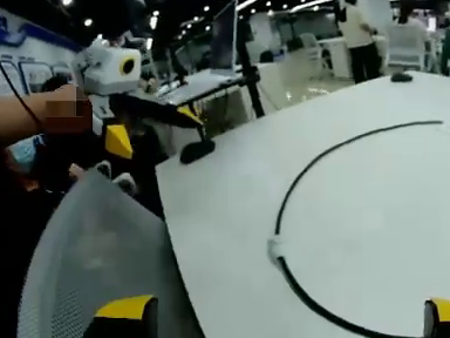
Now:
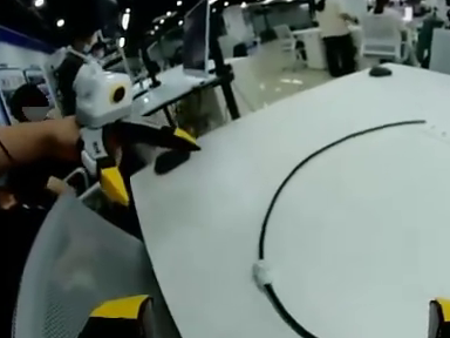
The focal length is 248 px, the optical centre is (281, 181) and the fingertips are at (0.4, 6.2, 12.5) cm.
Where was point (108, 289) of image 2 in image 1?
[126, 267]
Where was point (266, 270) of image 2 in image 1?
[280, 244]
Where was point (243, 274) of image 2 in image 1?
[258, 248]
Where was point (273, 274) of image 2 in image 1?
[287, 249]
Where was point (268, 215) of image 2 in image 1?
[287, 197]
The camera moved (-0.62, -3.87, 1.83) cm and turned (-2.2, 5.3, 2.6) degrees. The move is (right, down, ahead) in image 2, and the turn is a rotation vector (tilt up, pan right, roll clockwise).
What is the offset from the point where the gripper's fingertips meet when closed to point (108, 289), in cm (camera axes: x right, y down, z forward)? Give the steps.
In image 1: (126, 267)
Lens distortion: too large to triangulate
Depth by eye ≈ 24.3 cm
Right of the camera ≈ -22.5 cm
Down from the camera ≈ 14.0 cm
Offset = (right, down, depth) − fingertips = (-22.5, 14.0, 24.3) − (0.4, 6.2, 12.5) = (-22.9, 7.8, 11.8) cm
Between the fingers? no
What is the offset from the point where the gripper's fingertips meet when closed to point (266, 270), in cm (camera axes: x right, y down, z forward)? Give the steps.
In image 1: (280, 244)
Lens distortion: too large to triangulate
Depth by eye ≈ 28.3 cm
Right of the camera ≈ -1.8 cm
Down from the camera ≈ 10.6 cm
Offset = (right, down, depth) − fingertips = (-1.8, 10.6, 28.3) − (0.4, 6.2, 12.5) = (-2.2, 4.4, 15.8) cm
Between the fingers? no
